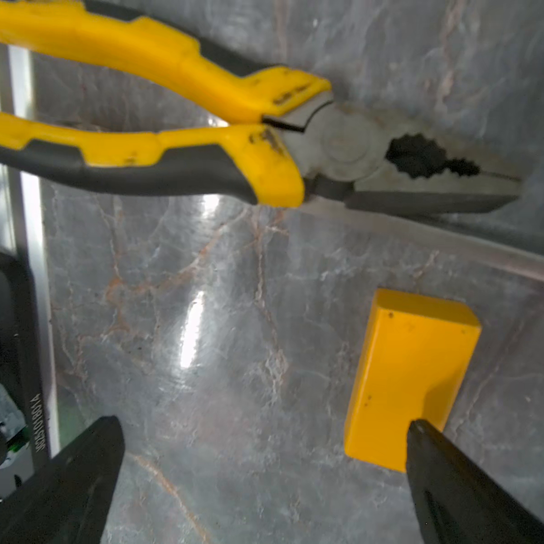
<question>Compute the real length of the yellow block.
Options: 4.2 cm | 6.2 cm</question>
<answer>6.2 cm</answer>
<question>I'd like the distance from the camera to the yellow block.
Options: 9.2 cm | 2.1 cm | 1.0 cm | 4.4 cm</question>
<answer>9.2 cm</answer>
